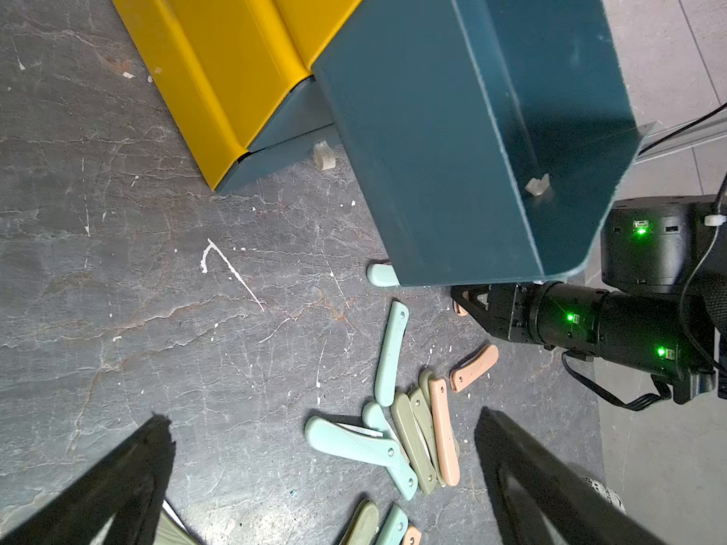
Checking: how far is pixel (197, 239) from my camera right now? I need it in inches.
Around 9.0 inches
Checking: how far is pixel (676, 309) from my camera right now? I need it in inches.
Around 9.5 inches
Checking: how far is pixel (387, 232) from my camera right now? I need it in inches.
Around 6.2 inches
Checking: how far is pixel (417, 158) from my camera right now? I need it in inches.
Around 5.1 inches
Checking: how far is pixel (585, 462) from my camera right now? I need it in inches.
Around 23.6 inches
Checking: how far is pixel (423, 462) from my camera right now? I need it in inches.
Around 13.4 inches
